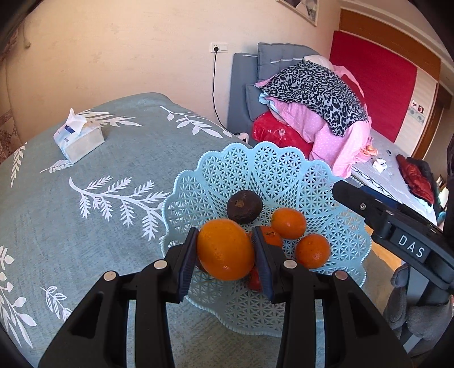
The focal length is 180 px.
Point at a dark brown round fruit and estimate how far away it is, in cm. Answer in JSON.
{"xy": [244, 205], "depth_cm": 19.3}
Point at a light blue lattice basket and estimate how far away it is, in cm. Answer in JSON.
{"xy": [283, 169], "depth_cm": 22.9}
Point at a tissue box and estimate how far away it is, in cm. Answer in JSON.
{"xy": [77, 139], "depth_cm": 23.5}
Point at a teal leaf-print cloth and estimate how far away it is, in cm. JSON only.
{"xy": [84, 226], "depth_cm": 17.3}
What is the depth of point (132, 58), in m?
0.748
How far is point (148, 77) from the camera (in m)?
0.910
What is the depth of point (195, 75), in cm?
112.8
